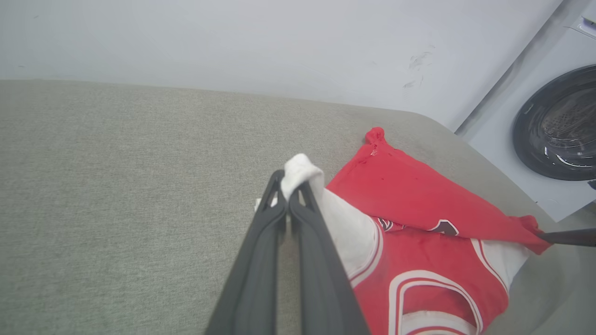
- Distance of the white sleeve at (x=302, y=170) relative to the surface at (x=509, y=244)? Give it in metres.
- about 0.410 metres
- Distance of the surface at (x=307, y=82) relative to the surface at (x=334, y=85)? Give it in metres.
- about 0.100 metres
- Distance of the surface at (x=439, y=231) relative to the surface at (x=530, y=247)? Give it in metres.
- about 0.168 metres
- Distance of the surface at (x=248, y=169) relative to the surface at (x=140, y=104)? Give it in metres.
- about 0.213 metres
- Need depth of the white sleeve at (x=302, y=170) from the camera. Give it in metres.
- about 0.090 metres
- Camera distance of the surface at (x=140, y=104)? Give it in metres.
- about 0.351 metres
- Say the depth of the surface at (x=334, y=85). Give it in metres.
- about 0.759 metres
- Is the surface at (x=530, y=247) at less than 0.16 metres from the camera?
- no
